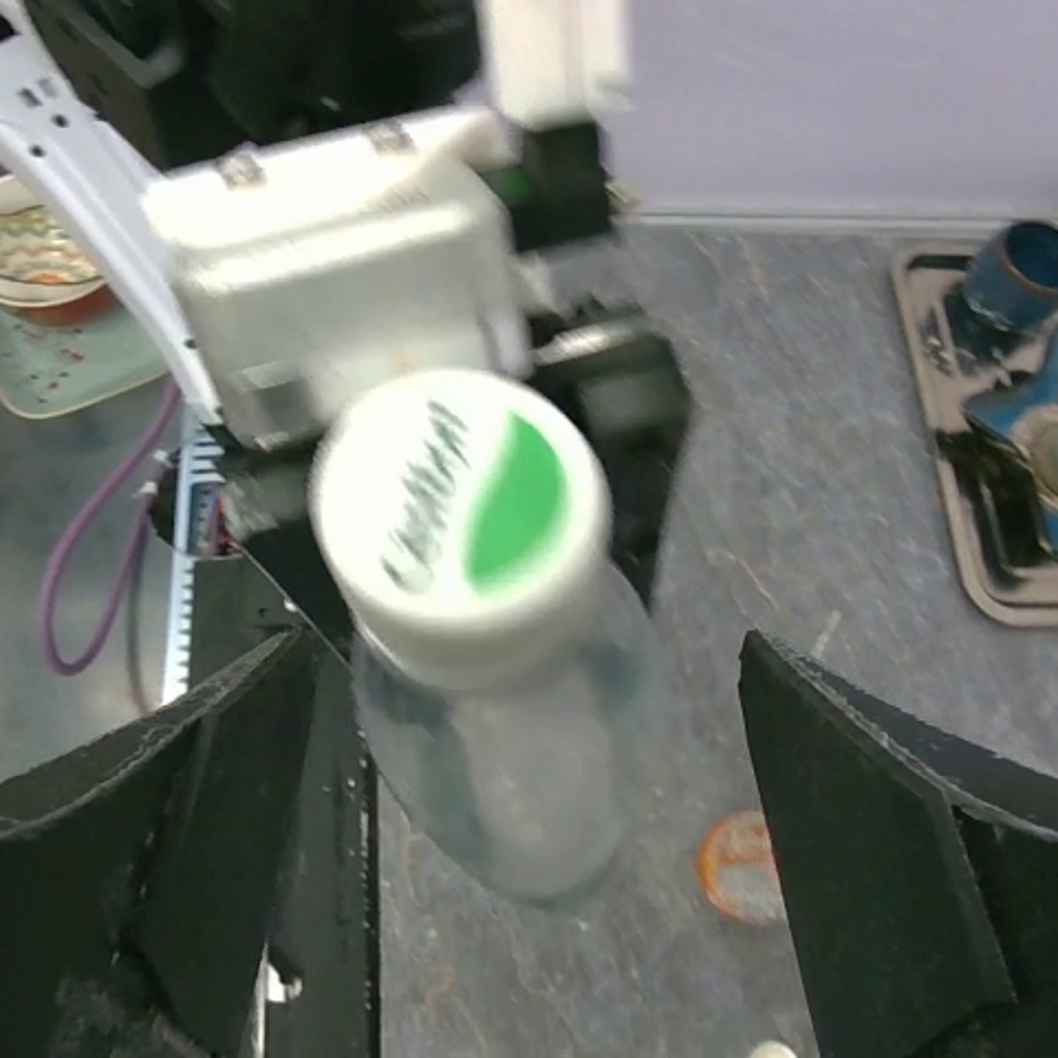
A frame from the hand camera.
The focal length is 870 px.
If you measured both the white Cestbon cap at (x=457, y=490) and the dark blue cup, which would turn out narrower?
the white Cestbon cap
Moving the white Cestbon cap at (x=457, y=490) horizontally to reach the dark blue cup: right or left?
right
For the bottle, the stationary target, which direction must the dark blue cup be moved horizontally in the image?
left
Which vertical direction in the frame gets the white Cestbon cap at (x=457, y=490) over to the bottle?
down
In the displayed image, does the dark blue cup lie down or up relative to the bottle?
up
Okay, so there's the dark blue cup. Is the bottle farther from the camera than that, or closer?
closer
The white Cestbon cap at (x=457, y=490) stays put while the dark blue cup is moved to it. Is that move closer to the camera or farther from the camera?
closer
